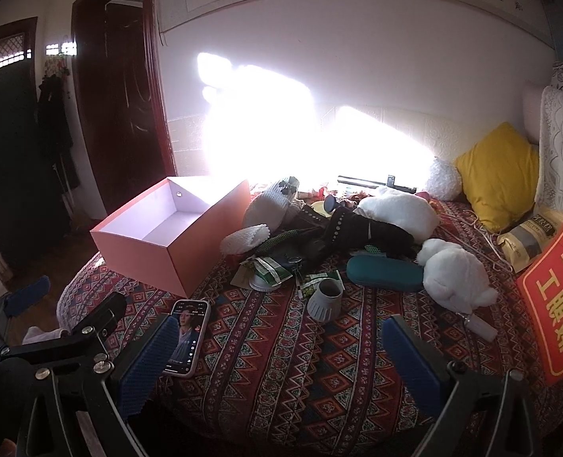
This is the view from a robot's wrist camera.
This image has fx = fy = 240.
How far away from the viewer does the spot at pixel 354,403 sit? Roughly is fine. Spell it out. Twenty-five centimetres
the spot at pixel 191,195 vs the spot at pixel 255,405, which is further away The spot at pixel 191,195
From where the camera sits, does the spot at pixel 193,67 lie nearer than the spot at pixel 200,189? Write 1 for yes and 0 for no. 0
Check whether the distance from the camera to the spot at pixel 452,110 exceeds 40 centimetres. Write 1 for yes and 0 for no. 1
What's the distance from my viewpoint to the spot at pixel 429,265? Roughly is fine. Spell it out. Thirty-six centimetres
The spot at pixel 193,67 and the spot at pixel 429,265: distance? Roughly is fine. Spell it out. One hundred eight centimetres
